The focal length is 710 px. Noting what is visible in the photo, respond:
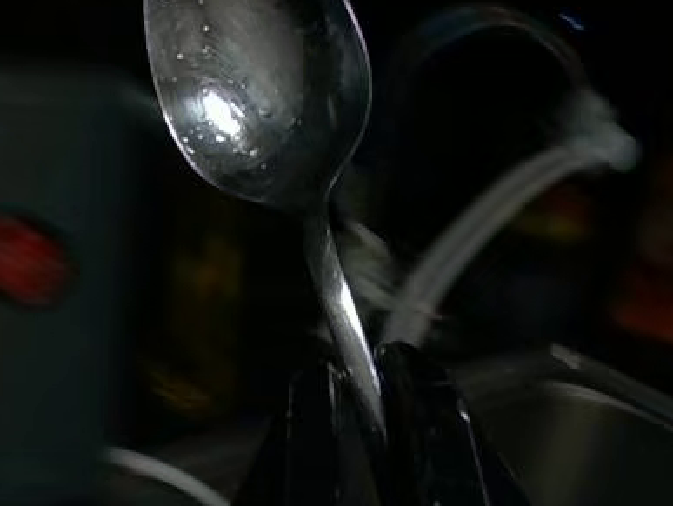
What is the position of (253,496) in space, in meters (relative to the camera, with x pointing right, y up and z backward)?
(-0.009, -0.027, -0.077)

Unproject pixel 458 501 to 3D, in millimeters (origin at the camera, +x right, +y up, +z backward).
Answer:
(13, -26, -74)

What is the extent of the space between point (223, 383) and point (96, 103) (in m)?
0.250

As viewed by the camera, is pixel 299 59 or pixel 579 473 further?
pixel 579 473

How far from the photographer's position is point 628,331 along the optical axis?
0.709 metres

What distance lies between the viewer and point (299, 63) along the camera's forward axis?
0.430ft

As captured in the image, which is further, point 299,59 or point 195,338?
point 195,338

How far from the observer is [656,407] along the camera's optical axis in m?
0.626

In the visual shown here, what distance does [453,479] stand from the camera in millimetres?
77

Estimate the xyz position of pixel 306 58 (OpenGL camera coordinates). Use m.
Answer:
(-0.005, 0.035, -0.131)

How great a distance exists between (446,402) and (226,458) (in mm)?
376

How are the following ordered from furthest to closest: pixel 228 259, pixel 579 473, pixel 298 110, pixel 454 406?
pixel 579 473
pixel 228 259
pixel 298 110
pixel 454 406

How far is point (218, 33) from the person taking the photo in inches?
5.15

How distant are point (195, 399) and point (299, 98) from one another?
0.366 metres

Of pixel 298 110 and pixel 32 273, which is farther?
pixel 32 273

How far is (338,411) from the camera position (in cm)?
9.3

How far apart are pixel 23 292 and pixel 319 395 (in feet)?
0.842

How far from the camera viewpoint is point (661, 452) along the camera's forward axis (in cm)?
60.8

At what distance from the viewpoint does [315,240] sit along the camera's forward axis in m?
0.119

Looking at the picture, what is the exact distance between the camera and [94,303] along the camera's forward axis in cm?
33.2

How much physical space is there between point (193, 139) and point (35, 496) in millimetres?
299

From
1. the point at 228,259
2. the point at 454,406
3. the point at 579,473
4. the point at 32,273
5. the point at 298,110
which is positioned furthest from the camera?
the point at 579,473

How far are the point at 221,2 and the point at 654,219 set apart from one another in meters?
0.643
